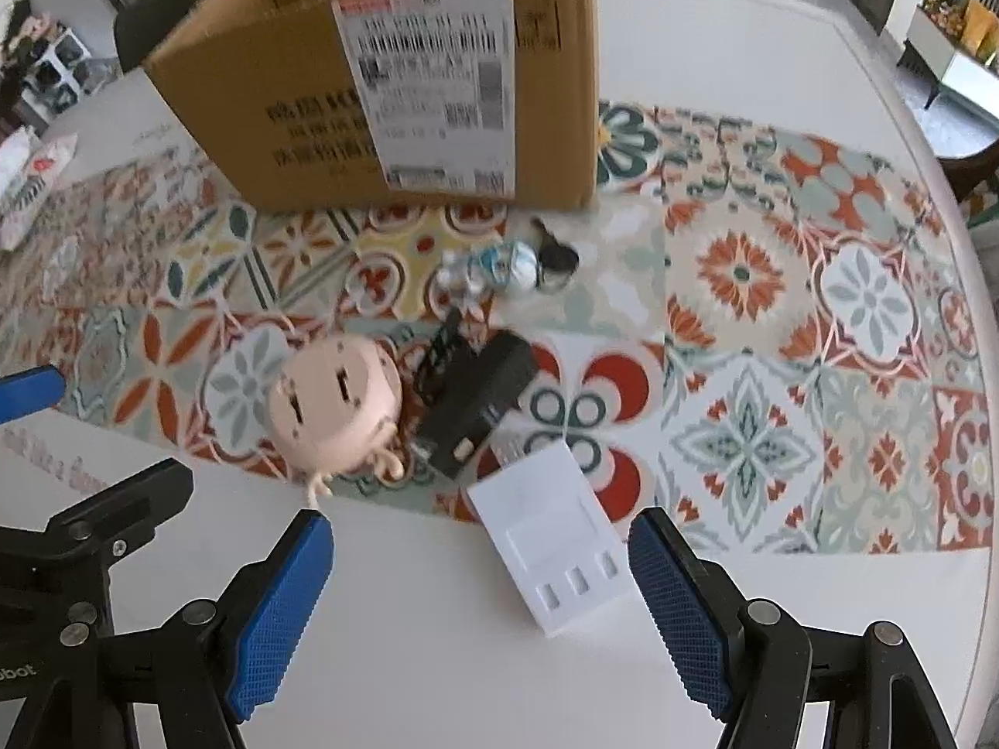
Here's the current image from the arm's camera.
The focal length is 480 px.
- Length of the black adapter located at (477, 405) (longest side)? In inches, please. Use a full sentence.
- Taking its longest dimension, the black adapter located at (477, 405) measures about 2.6 inches.
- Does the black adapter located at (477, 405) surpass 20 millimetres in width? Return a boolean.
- True
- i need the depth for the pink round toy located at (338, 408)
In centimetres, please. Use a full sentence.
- The distance from the camera to the pink round toy located at (338, 408) is 20.0 centimetres.
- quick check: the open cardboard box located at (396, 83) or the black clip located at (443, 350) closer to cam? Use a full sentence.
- The open cardboard box located at (396, 83) and the black clip located at (443, 350) differ in depth, and the closer of them is the open cardboard box.
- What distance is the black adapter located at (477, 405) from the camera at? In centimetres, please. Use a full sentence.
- Looking through the camera, the black adapter located at (477, 405) is about 19.9 centimetres away.
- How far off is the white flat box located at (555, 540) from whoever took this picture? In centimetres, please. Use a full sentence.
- The white flat box located at (555, 540) has a depth from the camera of 18.6 centimetres.
